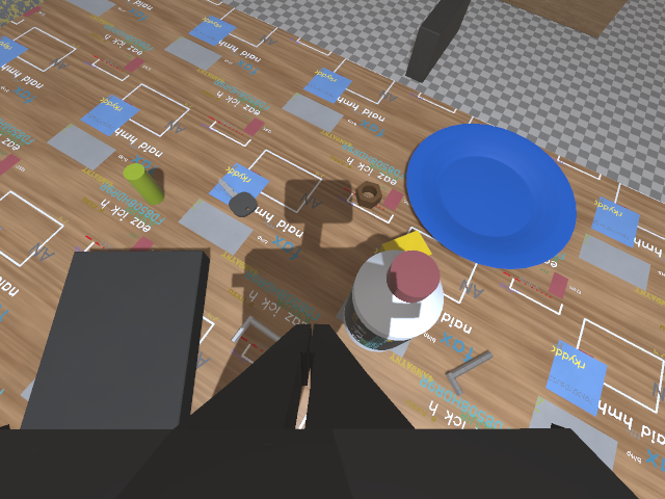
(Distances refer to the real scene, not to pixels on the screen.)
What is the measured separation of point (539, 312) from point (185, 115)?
462 mm

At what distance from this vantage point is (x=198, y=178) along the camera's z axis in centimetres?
36.7

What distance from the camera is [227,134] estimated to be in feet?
1.293

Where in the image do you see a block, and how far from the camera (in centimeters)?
(407, 243), 32.7 centimeters

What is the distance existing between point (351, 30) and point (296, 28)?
31.9cm

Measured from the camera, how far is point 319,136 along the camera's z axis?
401 millimetres

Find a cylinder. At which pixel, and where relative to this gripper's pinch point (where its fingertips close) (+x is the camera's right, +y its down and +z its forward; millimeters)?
[143,183], offset (-178, -103, 182)

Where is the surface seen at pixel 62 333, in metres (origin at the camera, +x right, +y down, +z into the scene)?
(-0.226, 0.070, 0.271)

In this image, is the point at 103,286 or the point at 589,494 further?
the point at 103,286

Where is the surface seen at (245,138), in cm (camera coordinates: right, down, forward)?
(-10.6, -13.5, 39.3)

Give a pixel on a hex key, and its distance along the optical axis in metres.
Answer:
[258,326], 0.301 metres

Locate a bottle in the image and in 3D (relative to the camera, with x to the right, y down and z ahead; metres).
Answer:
(393, 299), at (0.039, 0.032, 0.205)

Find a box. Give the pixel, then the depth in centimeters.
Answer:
(122, 343), 27.0 centimeters

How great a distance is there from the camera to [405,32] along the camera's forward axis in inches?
74.79

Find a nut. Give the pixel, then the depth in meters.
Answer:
(371, 189), 0.366 meters

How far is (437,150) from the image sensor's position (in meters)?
0.388

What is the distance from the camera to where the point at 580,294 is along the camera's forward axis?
0.337 m

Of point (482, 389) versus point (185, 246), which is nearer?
point (482, 389)

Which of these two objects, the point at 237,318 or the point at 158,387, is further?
the point at 237,318

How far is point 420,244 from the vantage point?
0.327 meters

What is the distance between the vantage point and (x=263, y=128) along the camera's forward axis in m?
0.401

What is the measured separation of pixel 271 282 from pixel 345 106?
0.254 m

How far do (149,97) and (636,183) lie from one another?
2.043 meters
